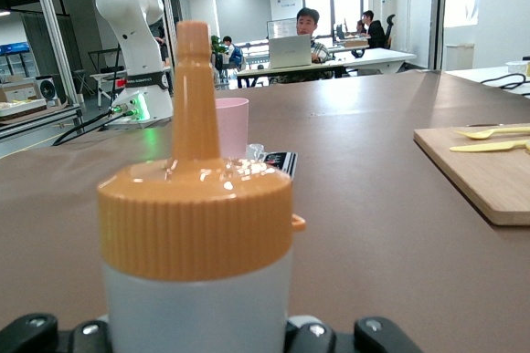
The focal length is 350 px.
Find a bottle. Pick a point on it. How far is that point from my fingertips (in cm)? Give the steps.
Where the fingertips would meet: pixel (216, 297), depth ≈ 16.4 cm
Bottle: pixel (194, 249), depth ≈ 7.9 cm
Ahead = object depth − fingertip depth = 7.9 − 16.4 = -8.5 cm
Right of the fingertips ≈ 0.1 cm
Down from the fingertips ≈ -4.2 cm
Total distance = √(ahead² + right² + down²) = √((-8.5)² + 0.1² + (-4.2)²) = 9.5 cm
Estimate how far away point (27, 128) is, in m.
1.61
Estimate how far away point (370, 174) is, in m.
0.51
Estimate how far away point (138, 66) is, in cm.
104.5
